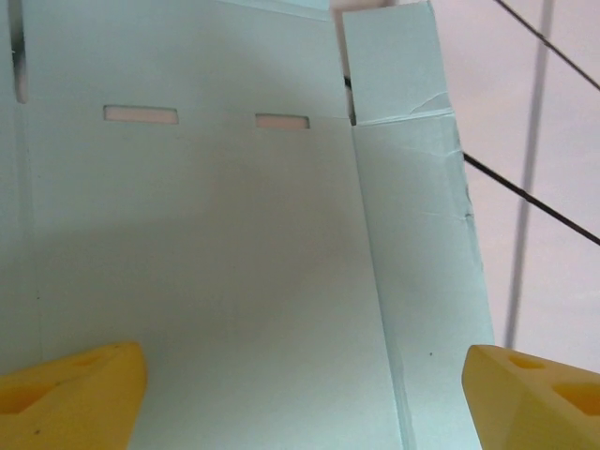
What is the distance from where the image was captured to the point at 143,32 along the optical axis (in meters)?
0.11

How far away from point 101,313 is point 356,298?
0.09 meters

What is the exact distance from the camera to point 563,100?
20.6 cm

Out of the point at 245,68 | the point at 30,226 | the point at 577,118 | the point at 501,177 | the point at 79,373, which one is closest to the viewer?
the point at 79,373

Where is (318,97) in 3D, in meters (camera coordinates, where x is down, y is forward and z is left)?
(-0.049, 0.139, -0.008)

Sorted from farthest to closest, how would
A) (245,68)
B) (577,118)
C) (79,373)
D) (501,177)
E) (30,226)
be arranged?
(577,118), (501,177), (245,68), (30,226), (79,373)

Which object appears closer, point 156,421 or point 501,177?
point 156,421

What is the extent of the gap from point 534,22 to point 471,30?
2.26 inches

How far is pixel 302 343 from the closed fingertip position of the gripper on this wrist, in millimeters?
35

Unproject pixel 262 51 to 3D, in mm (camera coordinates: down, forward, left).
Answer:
(-61, 129, 12)

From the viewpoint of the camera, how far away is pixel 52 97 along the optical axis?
0.10 meters

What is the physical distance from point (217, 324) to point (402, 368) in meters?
0.07

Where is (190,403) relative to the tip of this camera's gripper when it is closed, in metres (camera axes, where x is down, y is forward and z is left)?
(0.018, 0.015, 0.033)

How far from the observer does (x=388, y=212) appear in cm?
14.9

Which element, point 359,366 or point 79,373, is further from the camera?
point 359,366

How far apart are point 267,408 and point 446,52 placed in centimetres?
16.7

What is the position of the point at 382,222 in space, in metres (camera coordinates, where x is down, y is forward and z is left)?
(-0.002, 0.148, -0.034)

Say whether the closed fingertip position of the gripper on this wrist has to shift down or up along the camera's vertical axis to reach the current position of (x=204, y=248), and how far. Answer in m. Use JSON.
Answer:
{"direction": "up", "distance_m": 0.027}

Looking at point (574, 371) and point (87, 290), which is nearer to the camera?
point (574, 371)

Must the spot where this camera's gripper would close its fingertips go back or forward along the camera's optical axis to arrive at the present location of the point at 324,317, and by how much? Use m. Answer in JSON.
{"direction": "forward", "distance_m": 0.040}

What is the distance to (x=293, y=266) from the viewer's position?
0.430 ft

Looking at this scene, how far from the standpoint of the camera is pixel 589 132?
212 millimetres

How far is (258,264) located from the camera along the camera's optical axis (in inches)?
4.93

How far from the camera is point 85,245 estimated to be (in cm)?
10.2

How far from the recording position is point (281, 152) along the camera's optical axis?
13.5cm

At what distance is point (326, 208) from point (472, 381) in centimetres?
7.4

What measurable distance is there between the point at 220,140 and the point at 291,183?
2.9 cm
